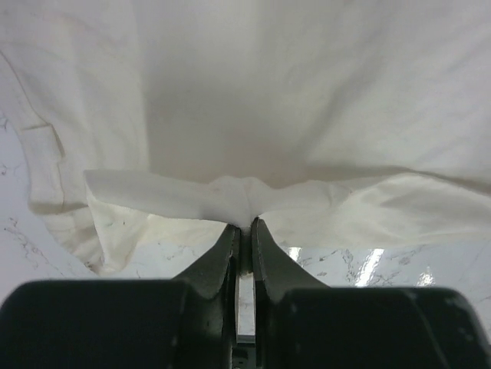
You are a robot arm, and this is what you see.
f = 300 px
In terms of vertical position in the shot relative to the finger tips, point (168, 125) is further up.
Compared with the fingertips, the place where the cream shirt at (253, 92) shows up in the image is higher.
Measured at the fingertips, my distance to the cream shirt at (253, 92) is 0.118 meters.
